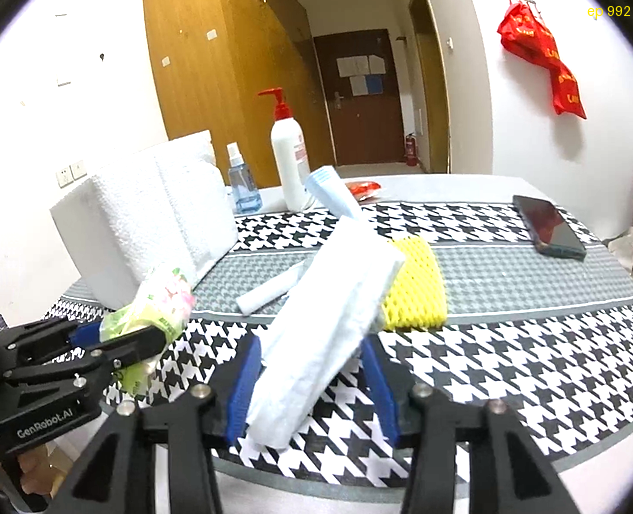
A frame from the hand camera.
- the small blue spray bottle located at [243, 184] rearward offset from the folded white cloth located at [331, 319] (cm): 32
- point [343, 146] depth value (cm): 364
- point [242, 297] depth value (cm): 23
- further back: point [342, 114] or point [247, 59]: point [342, 114]
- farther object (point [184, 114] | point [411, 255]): point [184, 114]
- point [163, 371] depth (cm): 18
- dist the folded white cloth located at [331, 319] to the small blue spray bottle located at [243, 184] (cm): 38
